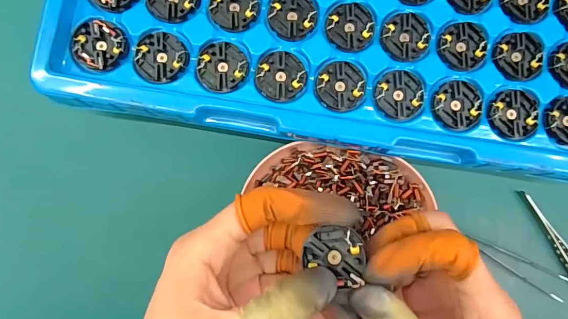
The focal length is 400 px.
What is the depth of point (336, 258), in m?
0.188
